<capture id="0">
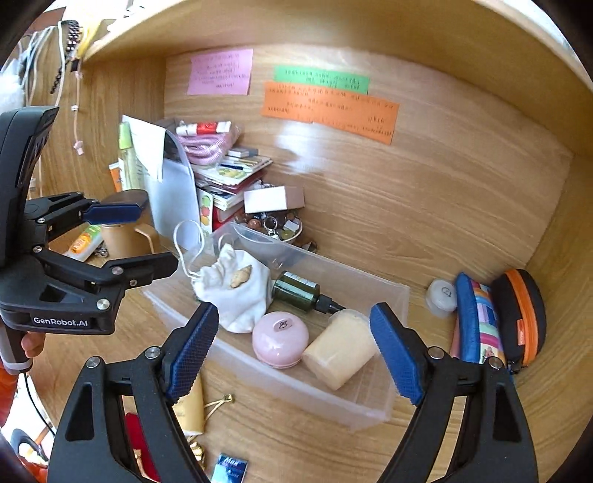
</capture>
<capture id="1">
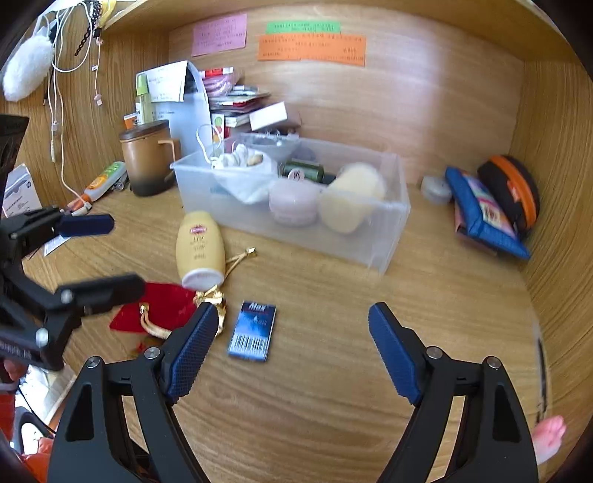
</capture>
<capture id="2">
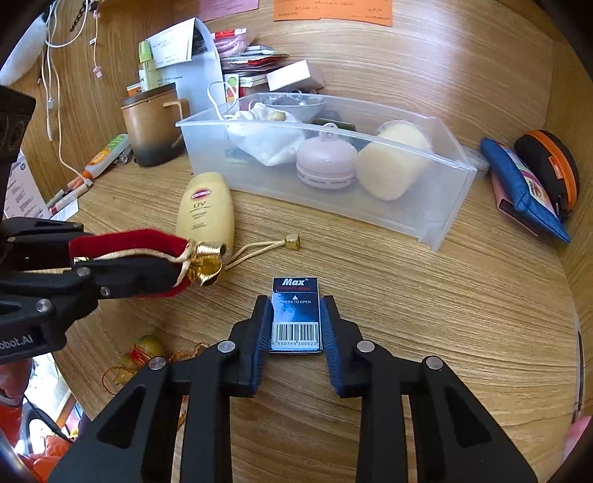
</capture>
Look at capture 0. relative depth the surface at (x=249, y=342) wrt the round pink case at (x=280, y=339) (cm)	3.4
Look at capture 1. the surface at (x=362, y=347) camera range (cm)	15.7
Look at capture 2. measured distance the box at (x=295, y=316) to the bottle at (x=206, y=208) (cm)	10.0
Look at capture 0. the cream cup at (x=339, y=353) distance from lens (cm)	19.6
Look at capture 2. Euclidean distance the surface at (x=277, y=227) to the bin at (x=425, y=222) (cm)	11.8
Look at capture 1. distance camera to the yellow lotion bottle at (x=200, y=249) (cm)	19.2
